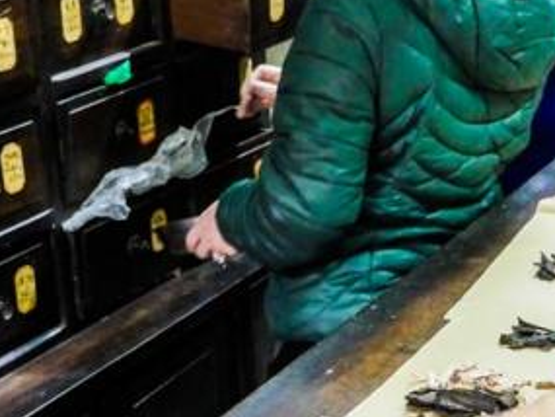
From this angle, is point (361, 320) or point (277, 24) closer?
point (361, 320)

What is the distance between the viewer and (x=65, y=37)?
9.70 ft

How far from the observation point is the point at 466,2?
2.11 metres

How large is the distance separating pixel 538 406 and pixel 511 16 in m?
0.90

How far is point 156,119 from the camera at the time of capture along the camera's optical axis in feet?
10.8

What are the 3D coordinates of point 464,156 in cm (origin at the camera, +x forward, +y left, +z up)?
(230, -32, 9)

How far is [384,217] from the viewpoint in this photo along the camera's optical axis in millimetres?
2277

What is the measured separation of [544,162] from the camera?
310 centimetres

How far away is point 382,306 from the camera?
2.12 meters

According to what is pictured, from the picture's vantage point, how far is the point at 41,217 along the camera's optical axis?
301 centimetres

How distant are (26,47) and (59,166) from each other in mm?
315

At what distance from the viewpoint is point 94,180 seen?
3.13 meters

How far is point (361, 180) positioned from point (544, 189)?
2.12 ft

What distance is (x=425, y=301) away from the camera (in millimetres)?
2127

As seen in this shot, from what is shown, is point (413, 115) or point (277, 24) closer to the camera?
point (413, 115)

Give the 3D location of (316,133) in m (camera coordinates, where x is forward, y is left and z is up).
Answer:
(2.06, -0.06, 0.11)

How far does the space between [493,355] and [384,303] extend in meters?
0.27

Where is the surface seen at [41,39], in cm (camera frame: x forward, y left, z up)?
(290, 48, 35)

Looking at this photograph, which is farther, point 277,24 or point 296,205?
point 277,24

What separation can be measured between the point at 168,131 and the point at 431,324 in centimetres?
144

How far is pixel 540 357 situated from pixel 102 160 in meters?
1.49
